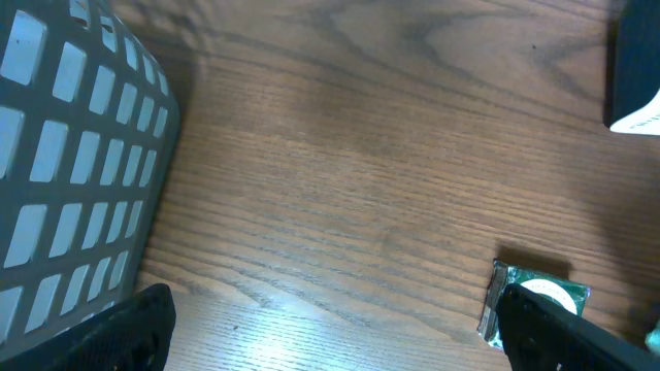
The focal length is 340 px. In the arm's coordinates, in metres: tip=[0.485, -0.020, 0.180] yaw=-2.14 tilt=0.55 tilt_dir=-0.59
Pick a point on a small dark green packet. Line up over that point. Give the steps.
Small dark green packet: at (567, 293)
Spot straight below the gripper: (328, 247)
Gap right in the image ≈ 0.179 m
Gap up in the image ≈ -0.031 m
Image right, in the arm's axes = (cos(yaw), sin(yaw)) = (cos(-2.14), sin(-2.14)) = (-0.539, -0.842)
Image up, in the arm's axes = (-sin(yaw), cos(yaw)) = (0.842, -0.539)
Move = gap right × image right + gap up × image up = 0.179 × (-0.539, -0.842) + (-0.031) × (0.842, -0.539) = (-0.123, -0.134) m
New position = tip + move = (0.485, -0.020) + (-0.123, -0.134) = (0.362, -0.154) m
Length of the move = √((-0.123)² + (-0.134)²) = 0.182 m
Already lined up (within 0.02 m)? 0.182 ≥ 0.02, so no
